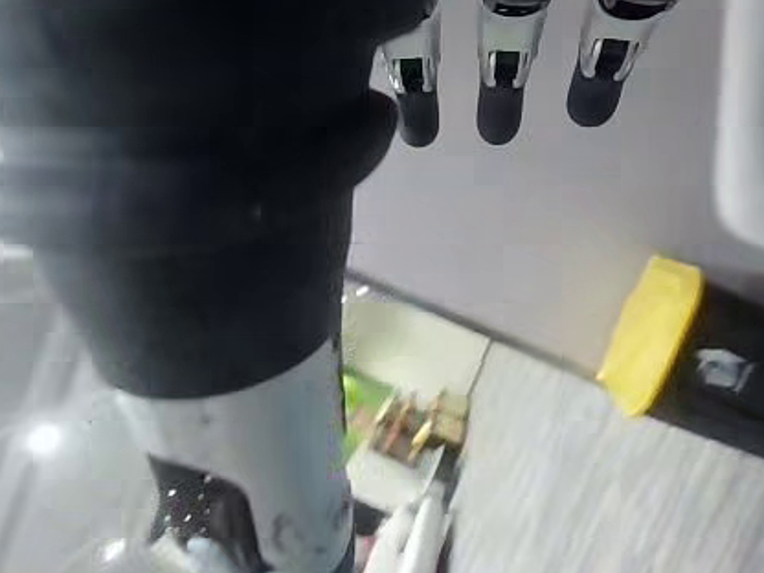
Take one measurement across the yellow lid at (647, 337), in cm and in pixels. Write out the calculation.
Real span ≈ 34.5 cm
Opposite edges: (618, 405), (680, 264)
Span in the image = √((680 - 618)² + (405 - 264)²) = 154 px
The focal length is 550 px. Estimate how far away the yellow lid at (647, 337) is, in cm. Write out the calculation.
Distance = focal length · real span / span in the image = 550 · 34.5 / 154 = 123.2 cm
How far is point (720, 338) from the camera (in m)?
1.107
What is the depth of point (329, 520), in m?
0.064
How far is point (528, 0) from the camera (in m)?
0.101
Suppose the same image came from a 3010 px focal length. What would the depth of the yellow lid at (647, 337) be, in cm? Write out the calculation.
Distance = focal length · real span / span in the image = 3010 · 34.5 / 154 = 674.3 cm
